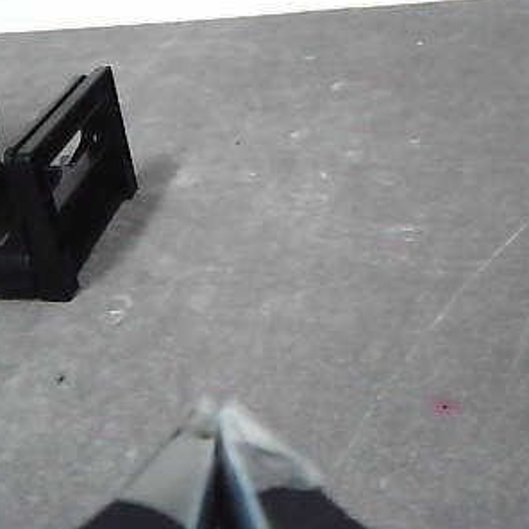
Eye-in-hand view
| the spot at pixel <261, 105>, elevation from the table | 0.0 cm. |
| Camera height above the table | 21.8 cm. |
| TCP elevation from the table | 12.4 cm. |
